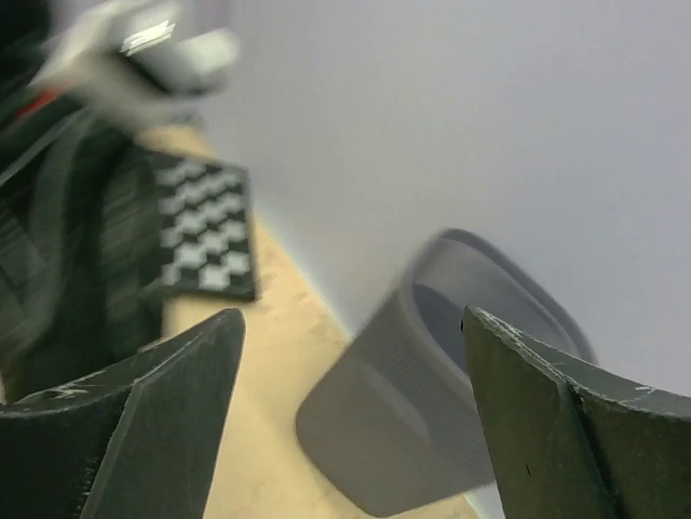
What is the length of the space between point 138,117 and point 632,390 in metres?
0.258

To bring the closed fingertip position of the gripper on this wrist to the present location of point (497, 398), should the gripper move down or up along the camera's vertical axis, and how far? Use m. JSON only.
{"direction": "down", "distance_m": 0.018}

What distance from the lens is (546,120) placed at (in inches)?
19.73

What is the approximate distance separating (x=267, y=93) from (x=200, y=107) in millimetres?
204

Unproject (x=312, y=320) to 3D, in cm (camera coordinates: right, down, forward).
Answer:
(-7.2, 9.4, 73.4)

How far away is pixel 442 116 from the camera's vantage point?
1.881ft

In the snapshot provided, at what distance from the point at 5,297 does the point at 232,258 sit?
0.495m

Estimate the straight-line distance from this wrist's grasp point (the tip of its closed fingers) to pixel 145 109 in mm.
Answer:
176

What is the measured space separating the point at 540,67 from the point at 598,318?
30.8cm

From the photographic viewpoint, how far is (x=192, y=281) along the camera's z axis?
0.636m

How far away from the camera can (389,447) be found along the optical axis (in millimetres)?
459

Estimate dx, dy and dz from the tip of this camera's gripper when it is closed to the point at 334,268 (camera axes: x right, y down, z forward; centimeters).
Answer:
(-3.4, -1.3, 60.4)

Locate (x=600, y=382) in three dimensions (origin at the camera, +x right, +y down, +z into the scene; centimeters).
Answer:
(4.8, 2.2, 8.1)

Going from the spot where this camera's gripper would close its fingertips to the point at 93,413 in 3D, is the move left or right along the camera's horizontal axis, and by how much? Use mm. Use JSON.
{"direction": "left", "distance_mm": 40}

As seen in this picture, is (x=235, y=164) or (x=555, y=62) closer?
(x=555, y=62)

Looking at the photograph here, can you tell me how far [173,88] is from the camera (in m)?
0.229

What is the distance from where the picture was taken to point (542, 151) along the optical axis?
51.1 cm

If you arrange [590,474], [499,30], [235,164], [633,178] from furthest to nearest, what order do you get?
[235,164], [499,30], [633,178], [590,474]

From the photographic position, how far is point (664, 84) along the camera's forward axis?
1.410 ft

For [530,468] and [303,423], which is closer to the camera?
[530,468]

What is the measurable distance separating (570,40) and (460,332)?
0.388 metres

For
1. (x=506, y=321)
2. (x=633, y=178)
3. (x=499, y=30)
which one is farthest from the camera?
(x=506, y=321)

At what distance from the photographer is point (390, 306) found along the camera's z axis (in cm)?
39.7

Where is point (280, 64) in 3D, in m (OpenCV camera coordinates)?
(-0.126, -0.343, 0.719)

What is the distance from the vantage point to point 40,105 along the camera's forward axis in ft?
0.688

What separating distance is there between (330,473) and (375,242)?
34.2cm

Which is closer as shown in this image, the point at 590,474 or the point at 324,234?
the point at 590,474
